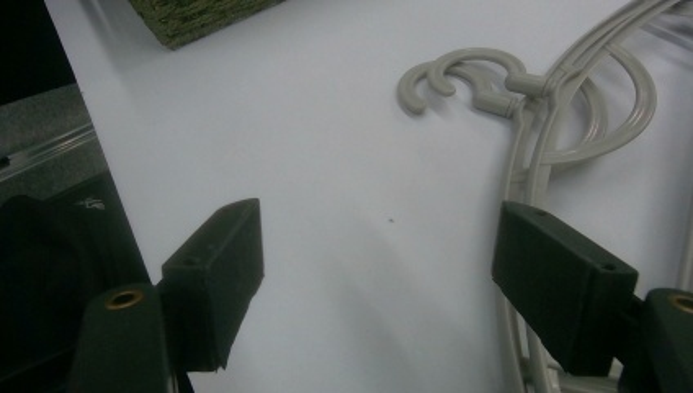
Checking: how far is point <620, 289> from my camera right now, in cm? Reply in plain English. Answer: The depth at point <620, 289> is 6.8 centimetres.
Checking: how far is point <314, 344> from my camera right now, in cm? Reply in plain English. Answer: The depth at point <314, 344> is 17.0 centimetres.
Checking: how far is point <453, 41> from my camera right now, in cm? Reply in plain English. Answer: The depth at point <453, 41> is 28.9 centimetres.
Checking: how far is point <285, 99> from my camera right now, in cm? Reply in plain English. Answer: The depth at point <285, 99> is 26.6 centimetres.
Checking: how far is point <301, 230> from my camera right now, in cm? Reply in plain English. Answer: The depth at point <301, 230> is 20.5 centimetres.
